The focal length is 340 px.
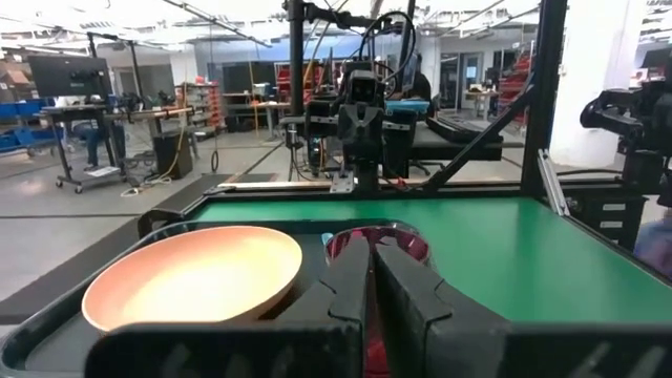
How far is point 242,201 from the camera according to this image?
624 mm

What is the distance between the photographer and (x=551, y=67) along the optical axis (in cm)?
64.5

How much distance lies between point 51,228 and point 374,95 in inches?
105.66

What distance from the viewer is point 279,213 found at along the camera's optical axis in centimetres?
57.0

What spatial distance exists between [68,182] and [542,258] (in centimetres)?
370.3

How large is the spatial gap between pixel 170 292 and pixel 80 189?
3.281 meters

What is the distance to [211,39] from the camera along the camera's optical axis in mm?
4251

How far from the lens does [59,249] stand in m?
2.026

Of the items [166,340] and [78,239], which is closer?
[166,340]

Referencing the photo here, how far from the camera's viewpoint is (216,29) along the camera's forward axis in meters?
4.251

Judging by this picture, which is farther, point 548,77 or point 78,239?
point 78,239

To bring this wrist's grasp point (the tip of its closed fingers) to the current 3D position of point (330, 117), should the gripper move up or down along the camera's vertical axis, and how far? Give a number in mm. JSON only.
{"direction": "up", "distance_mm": 146}

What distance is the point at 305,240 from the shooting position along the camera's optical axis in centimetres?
47.5

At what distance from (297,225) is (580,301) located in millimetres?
347

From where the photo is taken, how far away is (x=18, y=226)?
7.639 feet

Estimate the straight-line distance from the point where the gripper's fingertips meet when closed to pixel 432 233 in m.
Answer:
0.393

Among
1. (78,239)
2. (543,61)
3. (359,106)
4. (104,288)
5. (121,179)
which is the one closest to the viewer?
(104,288)

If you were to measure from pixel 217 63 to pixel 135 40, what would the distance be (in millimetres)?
999

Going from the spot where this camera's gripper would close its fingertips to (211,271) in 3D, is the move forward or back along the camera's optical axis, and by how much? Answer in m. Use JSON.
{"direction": "forward", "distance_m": 0.281}

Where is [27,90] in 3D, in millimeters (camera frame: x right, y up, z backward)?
(-3389, 1101, -3668)

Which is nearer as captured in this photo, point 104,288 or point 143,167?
point 104,288

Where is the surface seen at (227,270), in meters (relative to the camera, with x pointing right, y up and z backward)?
(-0.129, -0.091, -0.392)

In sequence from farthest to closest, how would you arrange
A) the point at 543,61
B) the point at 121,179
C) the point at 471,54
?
the point at 471,54 > the point at 121,179 > the point at 543,61

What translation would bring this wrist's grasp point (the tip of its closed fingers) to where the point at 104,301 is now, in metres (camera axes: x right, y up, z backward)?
(-0.232, -0.085, -0.208)

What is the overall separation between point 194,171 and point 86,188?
2.958 feet

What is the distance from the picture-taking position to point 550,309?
1.063 ft

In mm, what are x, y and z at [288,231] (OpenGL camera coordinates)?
(-74, -58, -497)
